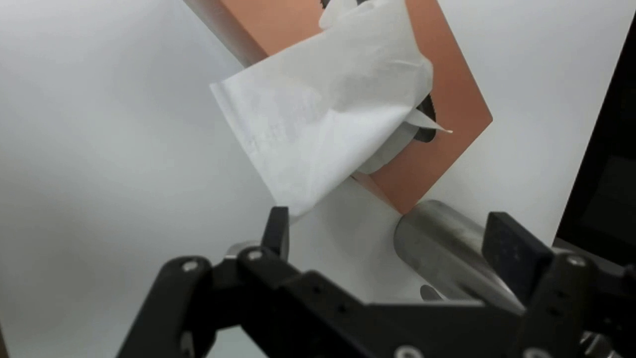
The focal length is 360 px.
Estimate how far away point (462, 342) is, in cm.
8.3
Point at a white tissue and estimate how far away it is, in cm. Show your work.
Pixel: (322, 119)
Opposite edges: (246, 154), (417, 46)
Span in the image = √((417 − 246)² + (154 − 46)²) = 202 px
Real span ≈ 9.5 cm
Depth = focal length × real span ÷ span in the image = 360 × 9.5 ÷ 202 = 16.9 cm
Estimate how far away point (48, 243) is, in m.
0.31
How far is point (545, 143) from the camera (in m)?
0.57
